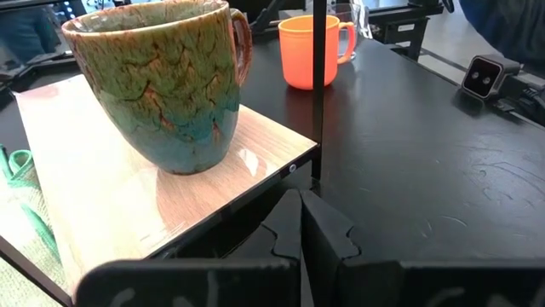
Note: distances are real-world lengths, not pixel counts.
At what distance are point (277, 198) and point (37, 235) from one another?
0.197m

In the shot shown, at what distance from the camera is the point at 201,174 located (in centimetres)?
22.4

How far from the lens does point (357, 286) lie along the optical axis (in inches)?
2.01

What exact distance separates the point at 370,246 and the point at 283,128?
20.8 cm

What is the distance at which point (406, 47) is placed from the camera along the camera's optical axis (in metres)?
0.773

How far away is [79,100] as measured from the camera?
362 millimetres

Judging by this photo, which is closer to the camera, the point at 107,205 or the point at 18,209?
the point at 107,205

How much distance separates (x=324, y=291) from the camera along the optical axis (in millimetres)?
71

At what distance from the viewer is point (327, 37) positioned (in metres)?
0.372

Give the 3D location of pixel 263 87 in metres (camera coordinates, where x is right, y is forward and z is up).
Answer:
(-0.018, 0.451, 0.113)

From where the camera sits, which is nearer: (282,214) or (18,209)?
(282,214)

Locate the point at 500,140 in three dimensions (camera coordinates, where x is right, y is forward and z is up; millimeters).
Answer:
(245, 296, 18)

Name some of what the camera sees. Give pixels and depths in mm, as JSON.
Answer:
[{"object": "mug", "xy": [157, 85], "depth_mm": 158}]

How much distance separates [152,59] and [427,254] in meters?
0.225

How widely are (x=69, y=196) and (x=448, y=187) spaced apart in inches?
12.68

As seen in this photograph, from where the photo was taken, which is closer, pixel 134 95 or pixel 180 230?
pixel 134 95

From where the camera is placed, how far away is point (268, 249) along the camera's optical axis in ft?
0.200

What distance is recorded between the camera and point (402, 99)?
0.382 m
